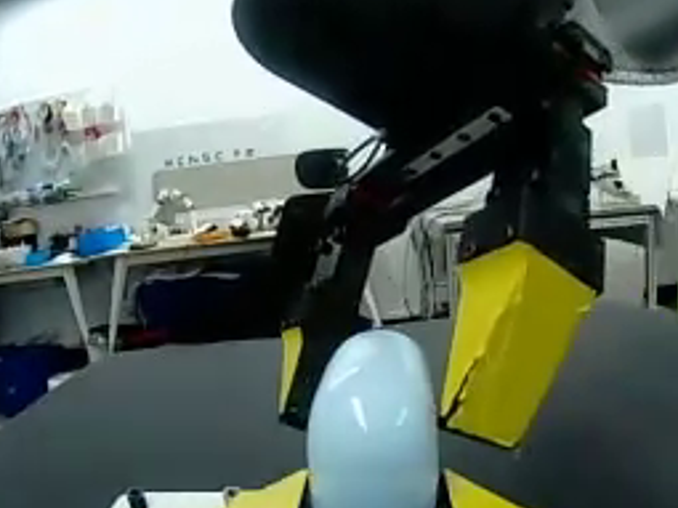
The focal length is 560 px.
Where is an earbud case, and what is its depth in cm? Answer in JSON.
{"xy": [373, 448], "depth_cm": 9.6}
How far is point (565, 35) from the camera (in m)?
0.136
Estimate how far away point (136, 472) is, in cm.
34.5
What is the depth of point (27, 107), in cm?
287.5
